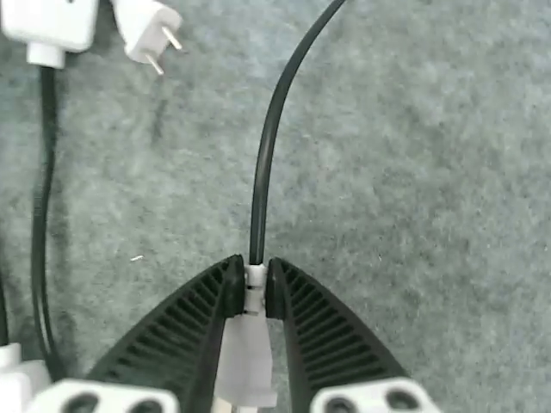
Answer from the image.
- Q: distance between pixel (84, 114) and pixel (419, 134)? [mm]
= 145
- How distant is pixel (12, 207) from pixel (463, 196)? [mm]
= 190
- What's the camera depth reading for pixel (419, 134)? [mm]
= 179
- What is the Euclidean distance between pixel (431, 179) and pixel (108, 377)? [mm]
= 150
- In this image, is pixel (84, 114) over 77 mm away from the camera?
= yes
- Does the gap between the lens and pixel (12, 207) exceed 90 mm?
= yes
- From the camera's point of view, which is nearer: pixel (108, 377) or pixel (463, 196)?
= pixel (108, 377)
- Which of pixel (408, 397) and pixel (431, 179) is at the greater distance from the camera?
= pixel (431, 179)
